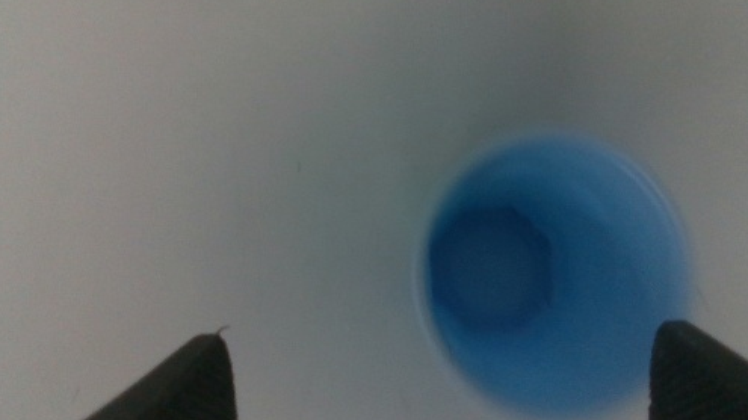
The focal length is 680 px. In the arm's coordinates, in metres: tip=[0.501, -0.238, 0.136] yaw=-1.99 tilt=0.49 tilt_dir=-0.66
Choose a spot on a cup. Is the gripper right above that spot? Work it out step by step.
Cup: at (556, 293)
Spot straight below the gripper: (394, 319)
Offset right in the picture ≈ 0.058 m
Offset up in the picture ≈ 0.006 m
Picture right, in the arm's axes = (cos(yaw), sin(yaw)) = (cos(-1.99), sin(-1.99)) = (-0.407, -0.913)
Picture up, in the arm's axes = (-sin(yaw), cos(yaw)) = (0.913, -0.407)
Move = offset right × picture right + offset up × picture up = 0.058 × (-0.407, -0.913) + 0.006 × (0.913, -0.407) = (-0.018, -0.055) m
New position = tip + move = (0.501, -0.238) + (-0.018, -0.055) = (0.483, -0.293) m
Distance to move = √((-0.018)² + (-0.055)²) = 0.058 m
Lined up (within 0.02 m)? 0.058 ≥ 0.02, so no
